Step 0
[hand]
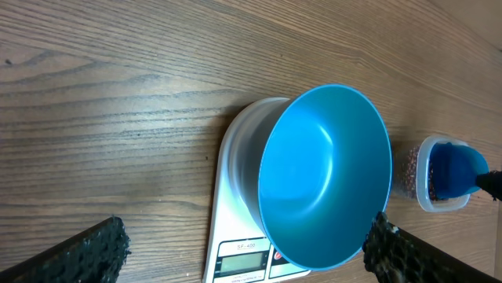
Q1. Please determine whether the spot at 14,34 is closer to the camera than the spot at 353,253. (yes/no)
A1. Yes

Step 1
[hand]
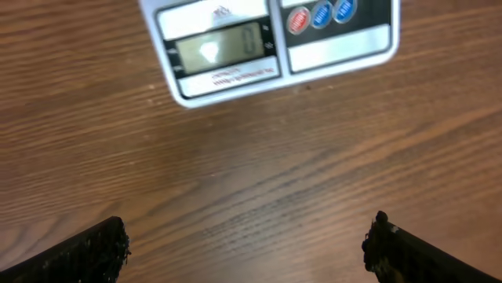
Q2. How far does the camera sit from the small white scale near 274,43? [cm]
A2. Approx. 16.0 cm

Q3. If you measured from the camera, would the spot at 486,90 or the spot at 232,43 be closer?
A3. The spot at 232,43

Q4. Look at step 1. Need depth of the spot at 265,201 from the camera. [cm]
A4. Approx. 21.1 cm

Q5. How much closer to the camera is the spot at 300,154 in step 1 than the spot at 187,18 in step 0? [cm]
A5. 6.1 cm

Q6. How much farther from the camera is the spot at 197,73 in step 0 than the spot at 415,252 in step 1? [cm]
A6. 19.6 cm

